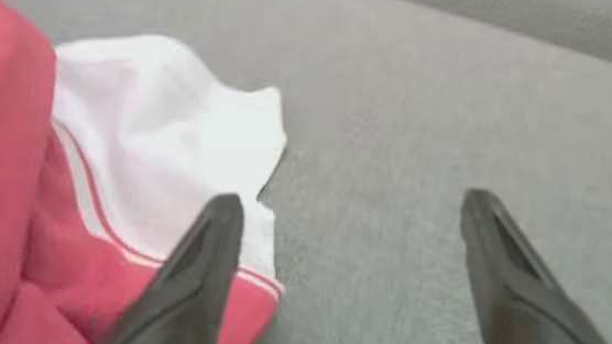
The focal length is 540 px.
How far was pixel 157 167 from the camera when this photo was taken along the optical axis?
0.651 ft

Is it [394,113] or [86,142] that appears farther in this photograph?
[394,113]

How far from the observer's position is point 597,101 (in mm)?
274

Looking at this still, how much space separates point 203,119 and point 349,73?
8.0cm

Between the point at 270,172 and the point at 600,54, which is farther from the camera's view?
the point at 600,54

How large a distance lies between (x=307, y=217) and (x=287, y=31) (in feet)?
0.43

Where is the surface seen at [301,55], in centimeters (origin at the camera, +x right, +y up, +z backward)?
(-0.2, 6.0, -27.7)

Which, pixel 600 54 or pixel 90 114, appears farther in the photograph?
pixel 600 54

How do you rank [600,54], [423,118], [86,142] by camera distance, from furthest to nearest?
1. [600,54]
2. [423,118]
3. [86,142]

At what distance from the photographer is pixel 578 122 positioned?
0.26 meters

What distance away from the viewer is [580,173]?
0.755 feet

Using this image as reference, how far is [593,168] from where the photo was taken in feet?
0.77

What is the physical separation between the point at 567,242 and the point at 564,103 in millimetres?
97

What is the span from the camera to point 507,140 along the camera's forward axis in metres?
0.24

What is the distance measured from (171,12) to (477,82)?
16.8cm

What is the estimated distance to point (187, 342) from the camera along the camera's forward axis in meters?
0.08

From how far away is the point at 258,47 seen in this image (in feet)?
0.92

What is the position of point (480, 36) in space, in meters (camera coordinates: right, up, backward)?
(0.104, 0.081, -0.315)

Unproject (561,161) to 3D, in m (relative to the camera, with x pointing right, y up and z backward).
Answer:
(0.114, 0.005, -0.234)

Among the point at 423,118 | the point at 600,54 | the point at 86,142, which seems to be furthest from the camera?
the point at 600,54

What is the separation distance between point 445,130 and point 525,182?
4.3 centimetres

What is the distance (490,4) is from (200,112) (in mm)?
322

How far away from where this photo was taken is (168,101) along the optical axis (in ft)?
0.73
